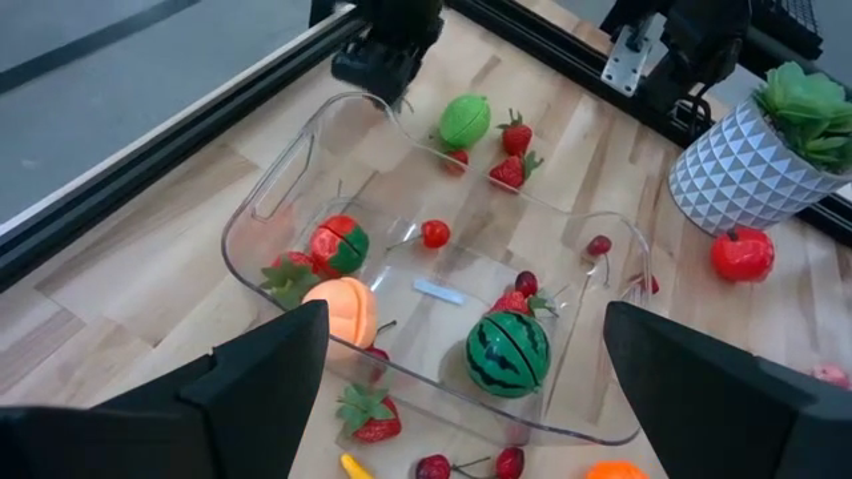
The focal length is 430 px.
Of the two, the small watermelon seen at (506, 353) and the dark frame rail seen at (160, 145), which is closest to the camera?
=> It's the small watermelon.
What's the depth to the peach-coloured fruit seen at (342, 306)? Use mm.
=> 283 mm, roughly.
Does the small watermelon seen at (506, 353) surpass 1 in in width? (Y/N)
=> Y
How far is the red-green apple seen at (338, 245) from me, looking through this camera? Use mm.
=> Its depth is about 310 mm.
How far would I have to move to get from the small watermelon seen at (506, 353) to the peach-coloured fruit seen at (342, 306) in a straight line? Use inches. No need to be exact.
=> They're about 4 in apart.
